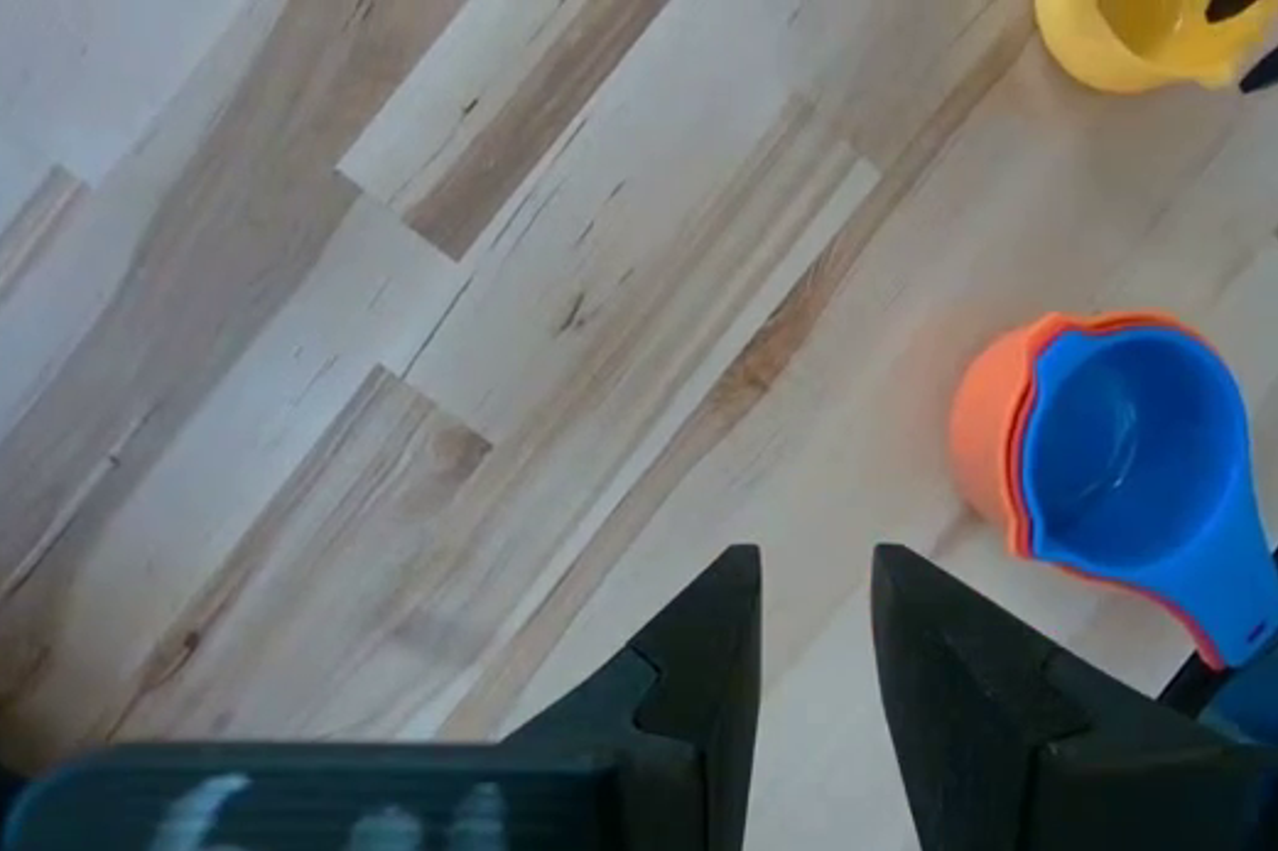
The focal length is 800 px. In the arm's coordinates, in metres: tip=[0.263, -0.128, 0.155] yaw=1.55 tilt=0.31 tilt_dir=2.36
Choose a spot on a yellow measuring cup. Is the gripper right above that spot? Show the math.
Yellow measuring cup: pixel (1132, 45)
Where the gripper would land: (681, 440)
Offset right in the picture ≈ 0.139 m
Offset up in the picture ≈ 0.126 m
Picture right, in the arm's axes = (cos(yaw), sin(yaw)) = (cos(1.55), sin(1.55)) = (0.021, 1.000)
Picture up, in the arm's axes = (-sin(yaw), cos(yaw)) = (-1.000, 0.021)
Move = offset right × picture right + offset up × picture up = 0.139 × (0.021, 1.000) + 0.126 × (-1.000, 0.021) = (-0.123, 0.142) m
Goal = tip + move = (0.263, -0.128) + (-0.123, 0.142) = (0.140, 0.014) m
Distance to move = √((-0.123)² + 0.142²) = 0.188 m
Lined up (within 0.02 m)? 0.188 ≥ 0.02, so no
